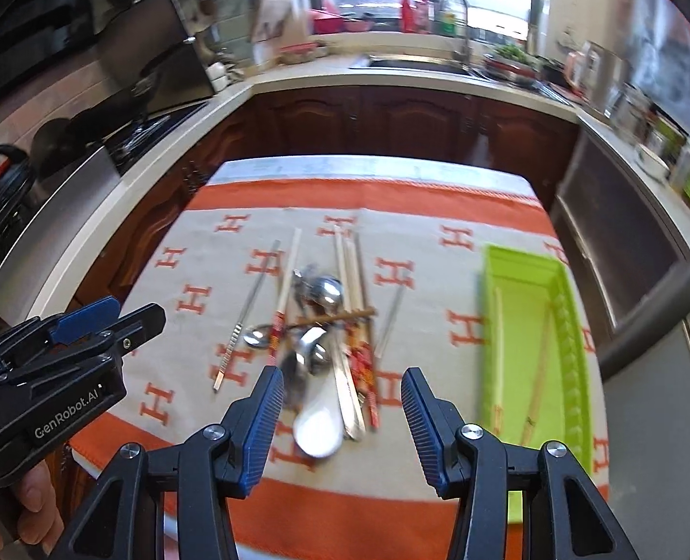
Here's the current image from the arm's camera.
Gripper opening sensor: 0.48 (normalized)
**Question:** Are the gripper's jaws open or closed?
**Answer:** The gripper's jaws are open.

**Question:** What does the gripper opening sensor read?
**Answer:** The gripper opening sensor reads 0.48 (normalized).

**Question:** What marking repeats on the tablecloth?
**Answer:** Orange letter H shapes

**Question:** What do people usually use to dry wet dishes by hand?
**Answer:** A dish towel

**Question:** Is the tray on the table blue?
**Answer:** No, it's green.

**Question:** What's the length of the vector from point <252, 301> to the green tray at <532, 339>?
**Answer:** 0.346 metres.

